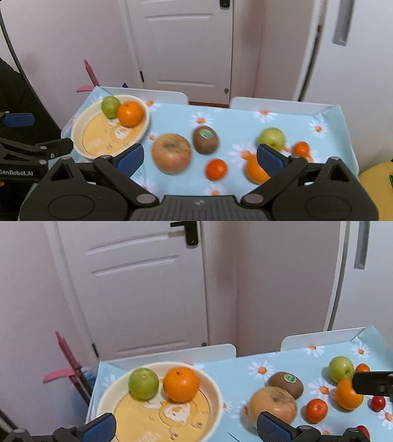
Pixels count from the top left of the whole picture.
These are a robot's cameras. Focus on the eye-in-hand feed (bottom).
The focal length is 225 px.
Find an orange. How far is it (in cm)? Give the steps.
Location: (181, 383)
Endpoints: (162, 384), (200, 384)
Span in pixels = 200 - 162 = 38 px
Actual span: about 6.1 cm
Depth = focal length * actual span / span in pixels = 225 * 6.1 / 38 = 36.1 cm
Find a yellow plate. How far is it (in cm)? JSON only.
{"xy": [214, 396], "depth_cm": 36.1}
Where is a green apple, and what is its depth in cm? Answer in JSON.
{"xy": [143, 383], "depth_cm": 36.7}
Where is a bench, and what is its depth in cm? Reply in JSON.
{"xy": [249, 362], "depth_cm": 44.8}
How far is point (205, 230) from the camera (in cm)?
103.9
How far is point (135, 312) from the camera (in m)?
1.312
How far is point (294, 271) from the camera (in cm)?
62.1
